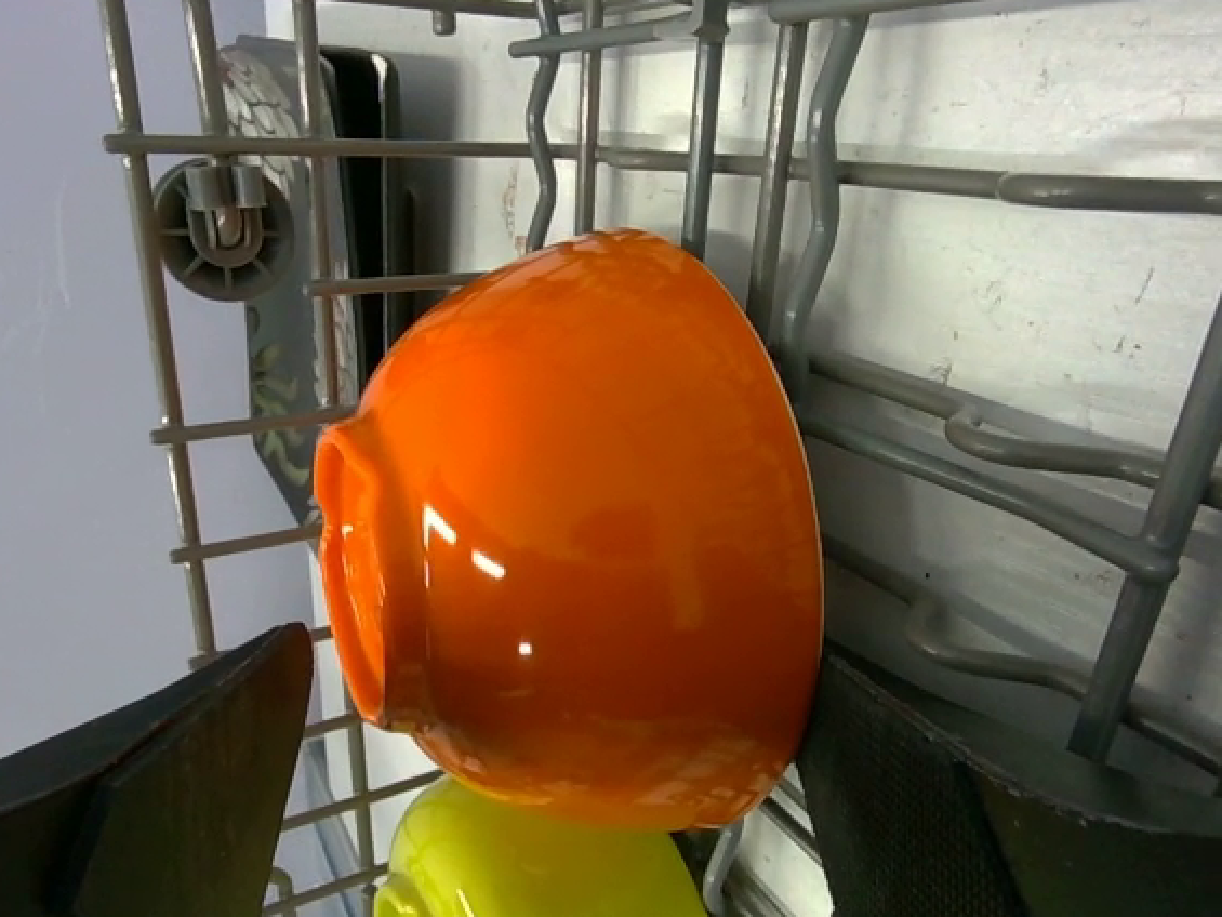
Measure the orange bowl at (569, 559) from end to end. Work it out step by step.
Real size ~ 8.8 cm
Endpoints: (532, 255), (603, 821)
Size in pixels = sqrt((603 - 532)**2 + (821 - 255)**2) = 570 px
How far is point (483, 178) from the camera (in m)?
0.24
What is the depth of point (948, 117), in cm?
10.8
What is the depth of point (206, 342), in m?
0.53
